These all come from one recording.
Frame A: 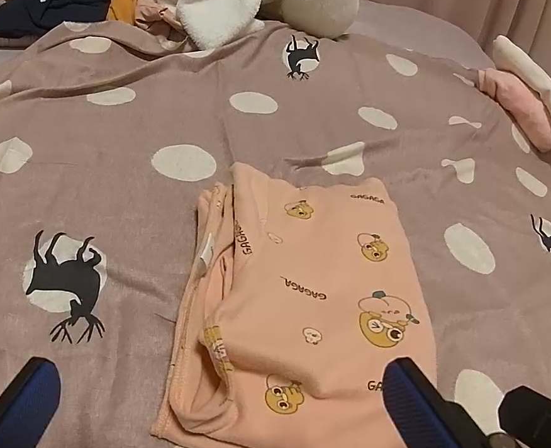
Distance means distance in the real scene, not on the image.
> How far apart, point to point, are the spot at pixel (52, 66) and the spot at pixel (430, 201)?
Around 513 mm.
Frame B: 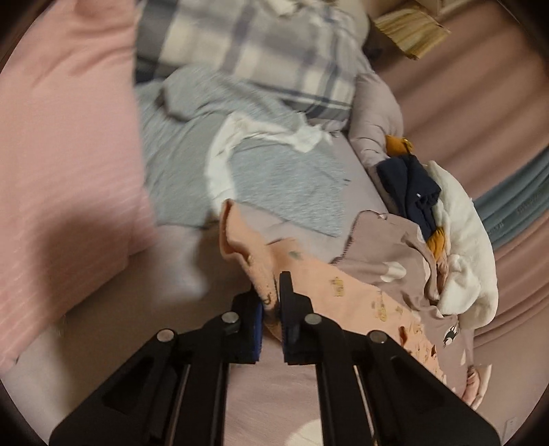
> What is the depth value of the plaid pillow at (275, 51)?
Around 172 mm.
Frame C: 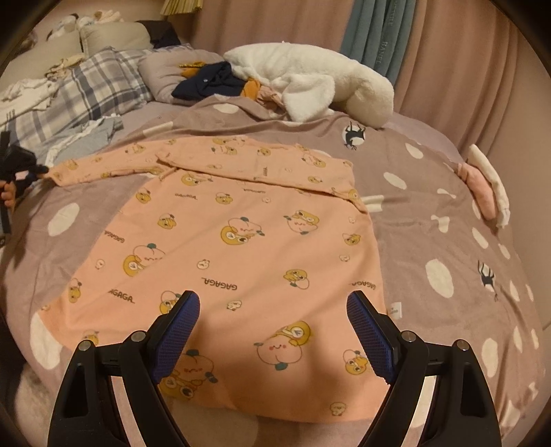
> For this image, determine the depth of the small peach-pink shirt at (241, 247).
Around 211 mm.
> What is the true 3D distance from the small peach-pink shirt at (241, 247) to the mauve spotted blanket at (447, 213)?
Around 472 mm.
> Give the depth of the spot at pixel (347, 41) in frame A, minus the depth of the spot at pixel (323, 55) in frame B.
436 mm.
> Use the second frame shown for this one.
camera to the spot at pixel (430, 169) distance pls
Around 525 mm.
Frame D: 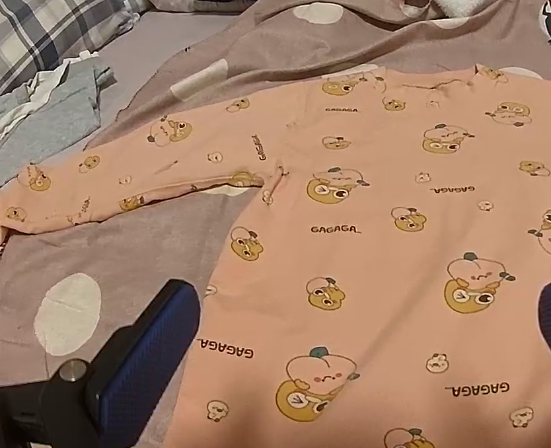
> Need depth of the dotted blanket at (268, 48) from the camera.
Around 437 mm.
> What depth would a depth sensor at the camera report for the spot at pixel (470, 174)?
Around 280 mm.
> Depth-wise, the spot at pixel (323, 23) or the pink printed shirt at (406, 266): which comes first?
The pink printed shirt at (406, 266).
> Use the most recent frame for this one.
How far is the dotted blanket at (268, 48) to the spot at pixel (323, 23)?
Around 77 mm.
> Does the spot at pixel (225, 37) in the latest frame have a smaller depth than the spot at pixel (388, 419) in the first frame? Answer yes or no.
No.
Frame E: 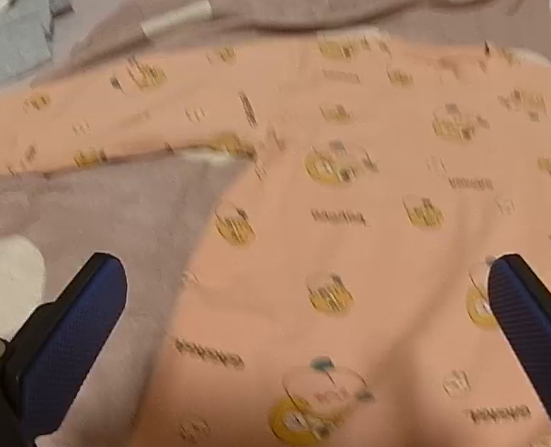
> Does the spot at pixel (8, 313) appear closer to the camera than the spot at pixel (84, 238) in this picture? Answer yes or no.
Yes.
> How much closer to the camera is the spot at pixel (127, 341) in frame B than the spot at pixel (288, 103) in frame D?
311 mm.
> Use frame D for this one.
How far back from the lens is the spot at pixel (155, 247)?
Around 292 mm.
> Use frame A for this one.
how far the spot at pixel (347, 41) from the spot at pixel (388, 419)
Around 652 mm.
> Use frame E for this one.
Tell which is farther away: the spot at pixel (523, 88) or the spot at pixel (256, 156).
The spot at pixel (523, 88).
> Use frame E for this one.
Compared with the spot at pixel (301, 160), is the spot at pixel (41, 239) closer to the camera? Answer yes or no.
Yes.
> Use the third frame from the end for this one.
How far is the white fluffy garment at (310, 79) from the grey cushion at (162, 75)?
Around 543 mm.
